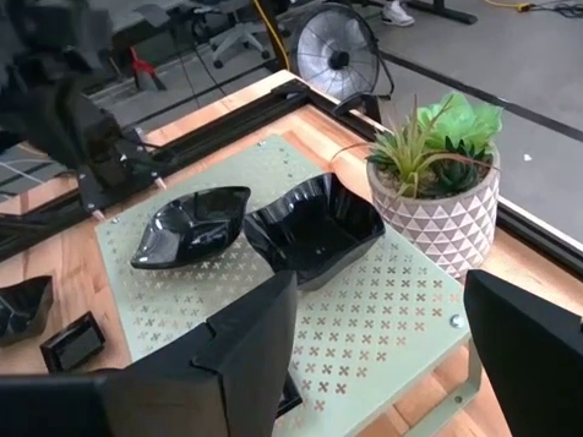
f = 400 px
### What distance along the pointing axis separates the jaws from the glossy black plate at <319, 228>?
8.1 in

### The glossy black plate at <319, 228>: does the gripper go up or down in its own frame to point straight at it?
down

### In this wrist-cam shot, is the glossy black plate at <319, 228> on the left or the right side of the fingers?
left

